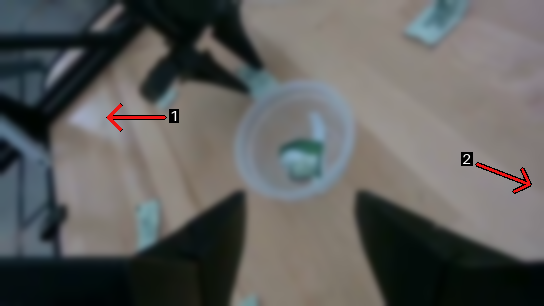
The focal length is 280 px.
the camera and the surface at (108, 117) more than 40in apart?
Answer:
Nope
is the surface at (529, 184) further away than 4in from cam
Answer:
Yep
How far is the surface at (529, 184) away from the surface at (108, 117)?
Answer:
21.3in
